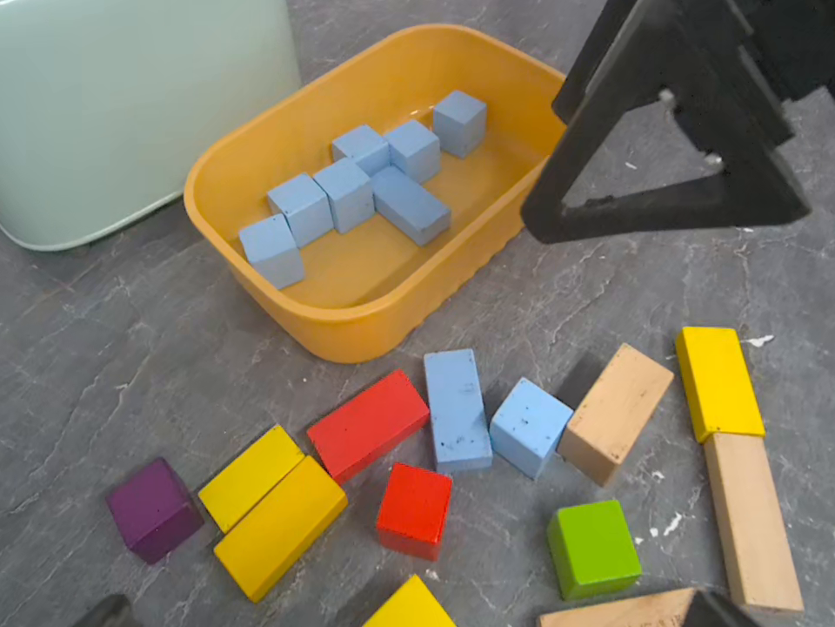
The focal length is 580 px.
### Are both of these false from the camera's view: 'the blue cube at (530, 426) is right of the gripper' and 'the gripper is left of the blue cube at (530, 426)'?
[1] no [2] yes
1

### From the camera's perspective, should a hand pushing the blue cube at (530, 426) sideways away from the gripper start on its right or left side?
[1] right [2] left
2

